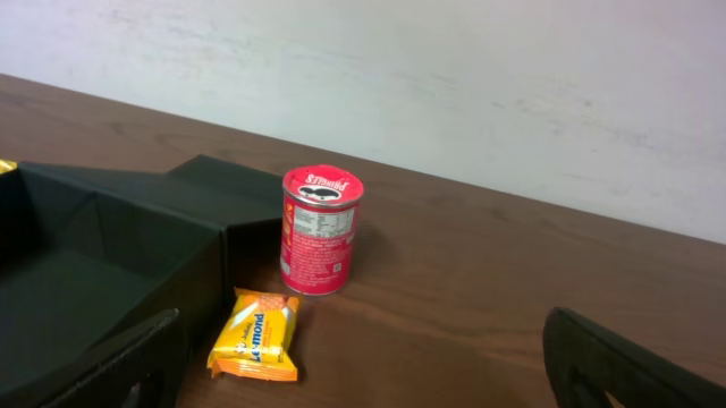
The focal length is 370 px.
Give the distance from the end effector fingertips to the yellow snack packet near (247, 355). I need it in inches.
From the fingertips, the distance to the yellow snack packet near (247, 355) comes to 7.4 in.
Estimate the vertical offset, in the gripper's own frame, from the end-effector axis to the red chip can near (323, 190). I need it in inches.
In the gripper frame, the vertical correction needed to align with the red chip can near (323, 190) is 2.0 in down.
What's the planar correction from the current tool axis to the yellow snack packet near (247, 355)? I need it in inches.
The in-plane displacement from the gripper axis to the yellow snack packet near (247, 355) amounts to 3.0 in left and 5.1 in down.
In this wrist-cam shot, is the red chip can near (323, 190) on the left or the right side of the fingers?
In the photo, the red chip can near (323, 190) is found to the left of the gripper.
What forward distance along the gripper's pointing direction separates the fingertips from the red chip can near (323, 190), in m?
The forward distance from the fingertips along the gripper's pointing direction to the red chip can near (323, 190) is 0.217 m.
